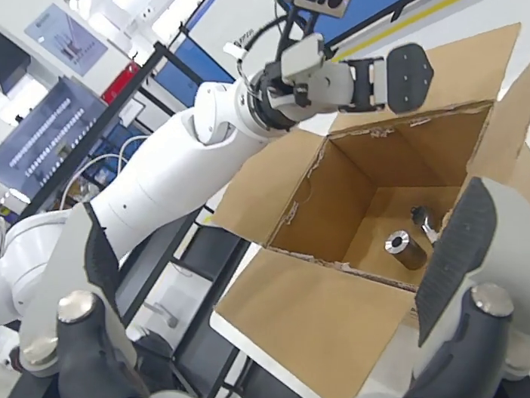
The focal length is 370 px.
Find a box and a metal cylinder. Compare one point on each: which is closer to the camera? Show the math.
Box: at (322, 297), depth ≈ 40.6 cm
Metal cylinder: at (400, 245), depth ≈ 52.0 cm
Depths: 40.6 < 52.0
Closer to the camera: box
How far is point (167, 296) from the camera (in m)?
2.419
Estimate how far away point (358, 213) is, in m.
0.682
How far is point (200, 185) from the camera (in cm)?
44.4
